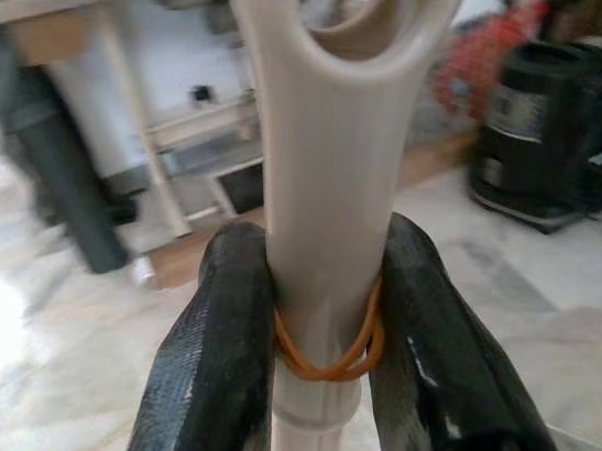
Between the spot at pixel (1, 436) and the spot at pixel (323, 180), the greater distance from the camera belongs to the spot at pixel (1, 436).
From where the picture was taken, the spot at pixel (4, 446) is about 87.7 cm away.
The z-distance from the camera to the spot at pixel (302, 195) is 6.7 cm.
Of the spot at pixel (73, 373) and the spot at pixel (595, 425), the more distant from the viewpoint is the spot at pixel (73, 373).
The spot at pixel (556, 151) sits 104.0 cm from the camera.
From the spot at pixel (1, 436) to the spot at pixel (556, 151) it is 133.2 cm.
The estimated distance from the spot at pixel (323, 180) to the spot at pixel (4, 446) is 109.7 cm.
